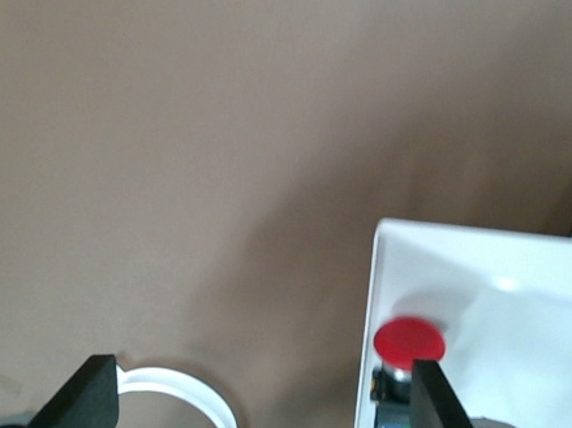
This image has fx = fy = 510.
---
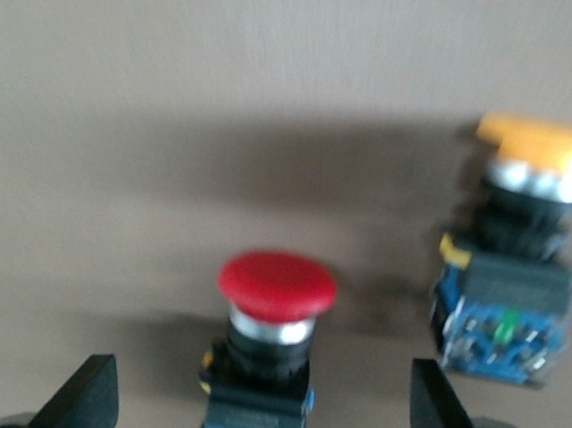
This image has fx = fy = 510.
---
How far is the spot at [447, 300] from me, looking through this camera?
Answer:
16.4 cm
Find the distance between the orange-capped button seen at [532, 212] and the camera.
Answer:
14.7 cm
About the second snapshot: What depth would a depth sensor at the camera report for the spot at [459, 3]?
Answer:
15.7 cm
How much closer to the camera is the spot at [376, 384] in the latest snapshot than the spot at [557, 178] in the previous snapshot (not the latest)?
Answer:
19.3 cm
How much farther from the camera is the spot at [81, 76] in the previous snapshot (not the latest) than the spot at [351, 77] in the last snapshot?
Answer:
25.5 cm
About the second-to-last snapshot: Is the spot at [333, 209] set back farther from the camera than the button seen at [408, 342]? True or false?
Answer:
true
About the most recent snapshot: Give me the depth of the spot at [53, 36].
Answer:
17.4 cm
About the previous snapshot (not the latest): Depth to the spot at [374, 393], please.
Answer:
29.8 cm
